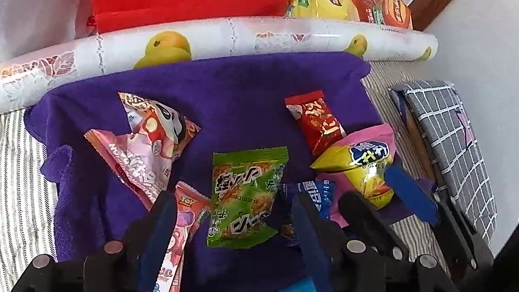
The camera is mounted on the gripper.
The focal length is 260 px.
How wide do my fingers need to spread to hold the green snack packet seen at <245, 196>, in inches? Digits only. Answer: 1.9
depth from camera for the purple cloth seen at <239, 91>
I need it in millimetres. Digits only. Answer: 265
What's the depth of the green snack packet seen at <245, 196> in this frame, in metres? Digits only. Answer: 0.176
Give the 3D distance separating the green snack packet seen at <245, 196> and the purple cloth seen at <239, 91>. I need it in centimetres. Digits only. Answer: 12.4
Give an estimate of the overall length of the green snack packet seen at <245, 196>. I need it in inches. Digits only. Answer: 3.0
